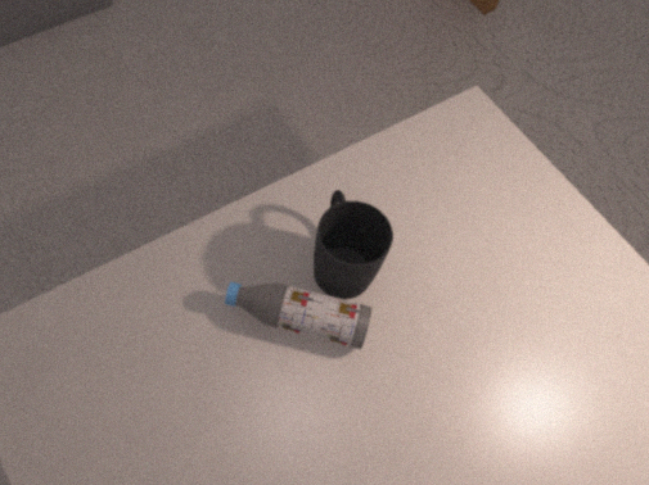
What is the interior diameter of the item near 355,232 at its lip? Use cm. 8.7 cm
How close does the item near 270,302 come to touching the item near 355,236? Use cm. 1.3 cm
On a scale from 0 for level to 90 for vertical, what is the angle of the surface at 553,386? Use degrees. 0 deg
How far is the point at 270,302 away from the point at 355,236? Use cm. 15.9 cm
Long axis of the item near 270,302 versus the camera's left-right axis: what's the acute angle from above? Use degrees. 12 deg
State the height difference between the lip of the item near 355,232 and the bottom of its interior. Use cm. 10.4 cm
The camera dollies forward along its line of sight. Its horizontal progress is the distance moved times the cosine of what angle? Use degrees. 59 deg
